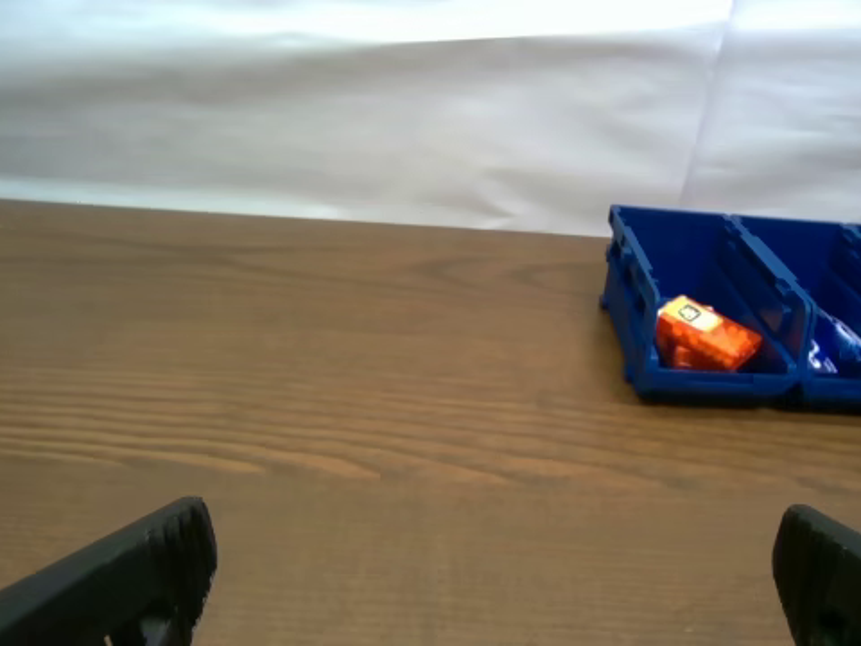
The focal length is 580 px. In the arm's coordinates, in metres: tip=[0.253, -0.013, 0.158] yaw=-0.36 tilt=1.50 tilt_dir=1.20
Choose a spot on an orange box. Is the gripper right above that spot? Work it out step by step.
Orange box: pixel (704, 341)
Going straight down, the gripper lands: below the image
Offset right in the image ≈ 0.139 m
Offset up in the image ≈ 0.266 m
Image right, in the arm's axes = (cos(yaw), sin(yaw)) = (cos(-0.36), sin(-0.36)) = (0.936, -0.352)
Image up, in the arm's axes = (-sin(yaw), cos(yaw)) = (0.352, 0.936)
Move = offset right · image right + offset up · image up = 0.139 · (0.936, -0.352) + 0.266 · (0.352, 0.936) = (0.224, 0.200) m
Goal = tip + move = (0.253, -0.013) + (0.224, 0.200) = (0.477, 0.187) m
Distance to move = √(0.224² + 0.200²) = 0.300 m
Lined up (within 0.02 m)? 0.300 ≥ 0.02, so no
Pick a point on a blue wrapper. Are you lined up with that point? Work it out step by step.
Blue wrapper: pixel (843, 356)
Going straight down, the gripper lands: below the image
Offset right in the image ≈ 0.242 m
Offset up in the image ≈ 0.281 m
Image right, in the arm's axes = (cos(yaw), sin(yaw)) = (cos(-0.36), sin(-0.36)) = (0.936, -0.352)
Image up, in the arm's axes = (-sin(yaw), cos(yaw)) = (0.352, 0.936)
Move = offset right · image right + offset up · image up = 0.242 · (0.936, -0.352) + 0.281 · (0.352, 0.936) = (0.325, 0.178) m
Goal = tip + move = (0.253, -0.013) + (0.325, 0.178) = (0.578, 0.165) m
Distance to move = √(0.325² + 0.178²) = 0.371 m
Lined up (within 0.02 m)? 0.371 ≥ 0.02, so no
